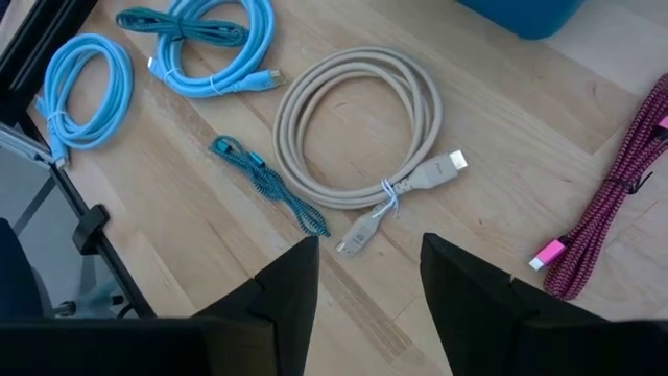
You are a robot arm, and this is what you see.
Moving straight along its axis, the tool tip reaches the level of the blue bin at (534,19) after 16 cm.
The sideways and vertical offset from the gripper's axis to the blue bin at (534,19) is 12 cm to the right and 8 cm up.
